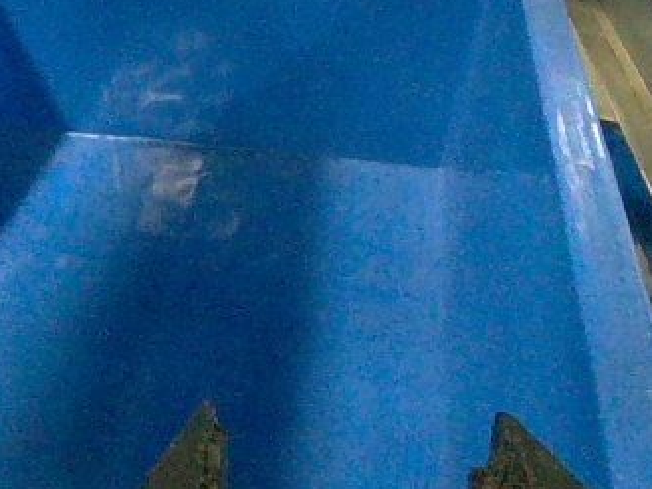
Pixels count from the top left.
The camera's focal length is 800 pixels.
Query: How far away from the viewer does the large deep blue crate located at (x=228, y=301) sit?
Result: 432 mm
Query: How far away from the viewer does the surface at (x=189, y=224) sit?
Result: 478 mm
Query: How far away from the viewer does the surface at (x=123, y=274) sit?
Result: 443 mm
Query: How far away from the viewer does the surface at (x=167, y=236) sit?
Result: 469 mm
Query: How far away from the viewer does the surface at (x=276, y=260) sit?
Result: 459 mm
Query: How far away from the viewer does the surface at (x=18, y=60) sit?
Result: 508 mm
